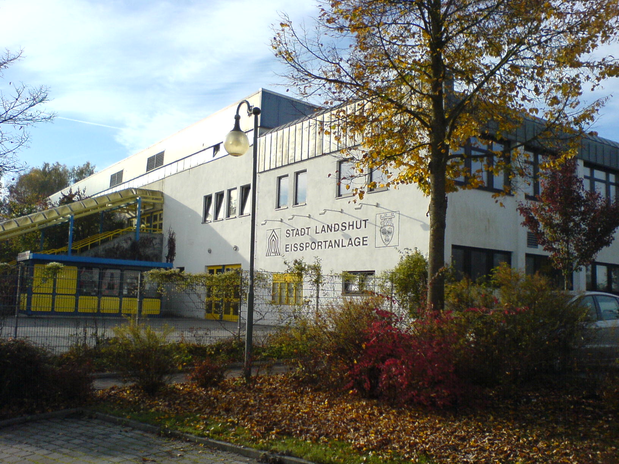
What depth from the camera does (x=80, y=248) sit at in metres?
31.5

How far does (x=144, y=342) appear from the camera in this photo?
8.85 meters

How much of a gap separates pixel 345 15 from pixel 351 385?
6184 mm

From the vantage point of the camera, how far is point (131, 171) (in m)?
39.8

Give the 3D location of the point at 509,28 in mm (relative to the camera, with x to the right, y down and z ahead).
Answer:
(3343, -3406, 9789)

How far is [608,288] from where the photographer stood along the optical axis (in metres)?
21.7

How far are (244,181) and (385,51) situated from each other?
52.6 feet

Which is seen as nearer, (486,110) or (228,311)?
(486,110)

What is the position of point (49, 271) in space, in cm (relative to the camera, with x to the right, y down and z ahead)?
(-616, 94, 1383)

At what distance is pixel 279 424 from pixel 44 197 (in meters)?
47.2

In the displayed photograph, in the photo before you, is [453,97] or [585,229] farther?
[585,229]

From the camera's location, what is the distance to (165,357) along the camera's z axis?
8.92m

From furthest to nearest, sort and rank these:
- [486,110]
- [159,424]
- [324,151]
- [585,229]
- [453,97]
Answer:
[324,151], [585,229], [453,97], [486,110], [159,424]

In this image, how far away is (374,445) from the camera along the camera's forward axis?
6.20 metres

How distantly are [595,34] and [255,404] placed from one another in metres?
7.99

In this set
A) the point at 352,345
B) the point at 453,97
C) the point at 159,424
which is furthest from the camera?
the point at 453,97

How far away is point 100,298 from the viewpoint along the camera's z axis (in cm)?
1215

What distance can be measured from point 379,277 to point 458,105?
6837mm

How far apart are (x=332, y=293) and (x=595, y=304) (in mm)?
5817

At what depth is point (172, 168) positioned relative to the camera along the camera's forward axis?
32.0m

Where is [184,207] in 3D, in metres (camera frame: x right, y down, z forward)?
(-6.32, -1.26, 29.56)

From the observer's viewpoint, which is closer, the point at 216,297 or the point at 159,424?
the point at 159,424

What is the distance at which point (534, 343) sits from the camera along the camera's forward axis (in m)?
7.78
